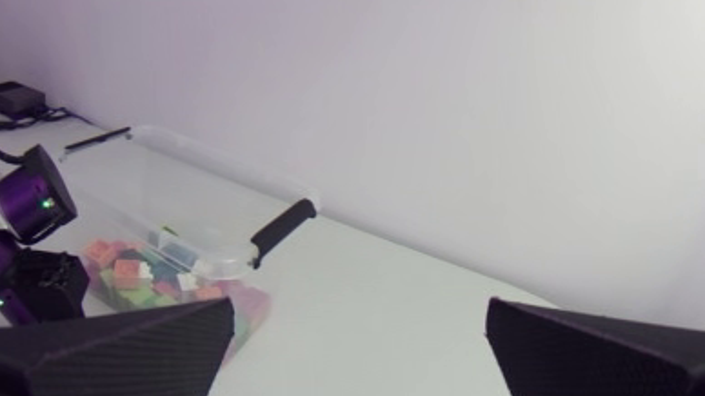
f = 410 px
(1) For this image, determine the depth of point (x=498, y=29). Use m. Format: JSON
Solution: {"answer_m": 0.592}
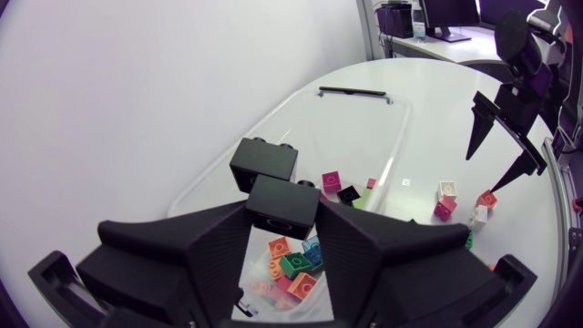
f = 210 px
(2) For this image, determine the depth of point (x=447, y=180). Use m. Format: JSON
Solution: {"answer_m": 0.294}
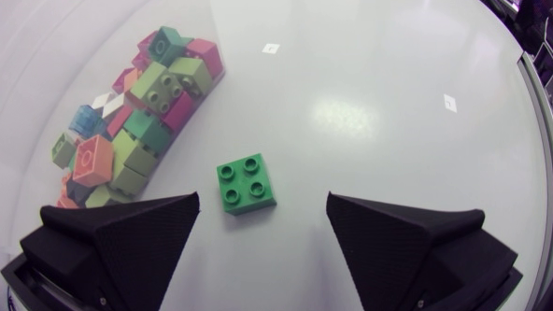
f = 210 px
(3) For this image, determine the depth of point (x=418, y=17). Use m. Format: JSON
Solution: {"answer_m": 0.208}
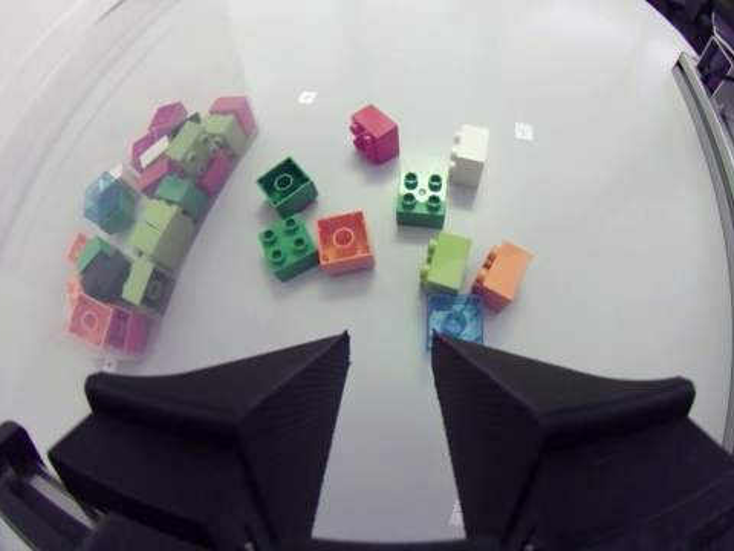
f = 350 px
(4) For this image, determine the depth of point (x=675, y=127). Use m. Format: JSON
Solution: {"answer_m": 0.234}
